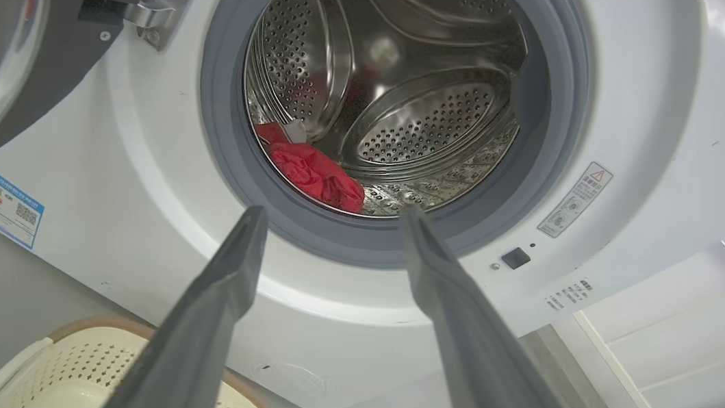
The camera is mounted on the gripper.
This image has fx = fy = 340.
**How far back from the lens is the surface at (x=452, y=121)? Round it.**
70 cm

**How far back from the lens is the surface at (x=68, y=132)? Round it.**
31 cm

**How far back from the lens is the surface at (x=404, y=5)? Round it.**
56 cm

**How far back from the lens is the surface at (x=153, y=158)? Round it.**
34 cm

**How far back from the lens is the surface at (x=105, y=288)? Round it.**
45 cm

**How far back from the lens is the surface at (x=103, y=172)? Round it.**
33 cm

